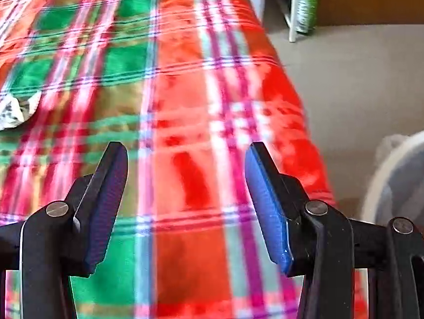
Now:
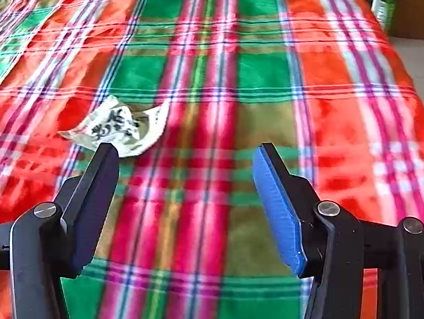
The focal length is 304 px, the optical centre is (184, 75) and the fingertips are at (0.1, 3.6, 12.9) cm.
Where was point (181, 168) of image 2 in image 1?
[51, 139]
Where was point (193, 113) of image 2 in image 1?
[66, 98]
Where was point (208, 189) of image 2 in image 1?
[68, 152]
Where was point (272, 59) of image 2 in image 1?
[135, 49]
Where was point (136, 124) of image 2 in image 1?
[21, 110]
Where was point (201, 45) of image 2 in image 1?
[81, 46]
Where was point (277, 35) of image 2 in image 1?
[144, 29]
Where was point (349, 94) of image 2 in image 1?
[197, 68]
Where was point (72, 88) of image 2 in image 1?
out of view
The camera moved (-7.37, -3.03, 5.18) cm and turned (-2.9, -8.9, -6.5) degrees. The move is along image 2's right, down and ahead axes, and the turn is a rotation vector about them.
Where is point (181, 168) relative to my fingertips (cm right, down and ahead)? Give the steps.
Match in image 1: (51, 139)
Lens distortion: too large to triangulate
Estimated depth: about 18.9 cm
Right of the camera: about -0.1 cm
Down from the camera: about 6.0 cm
From the fingertips = (right, down, depth) - fingertips = (-0.1, 6.0, 18.9) - (0.1, 3.6, 12.9) = (-0.2, 2.4, 6.0) cm
Would the fingertips close on that exact spot? no
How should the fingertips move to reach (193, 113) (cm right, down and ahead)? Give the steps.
Match in image 1: (66, 98)
Lens distortion: too large to triangulate
Estimated depth: about 22.4 cm
Right of the camera = (x - centre x) * depth / focal length = (193 - 184) * 22.4 / 304 = 0.7 cm
Down from the camera = (y - centre y) * depth / focal length = (113 - 75) * 22.4 / 304 = 2.8 cm
From the fingertips = (right, down, depth) - fingertips = (0.7, 2.8, 22.4) - (0.1, 3.6, 12.9) = (0.6, -0.8, 9.5) cm
Would the fingertips close on that exact spot? no
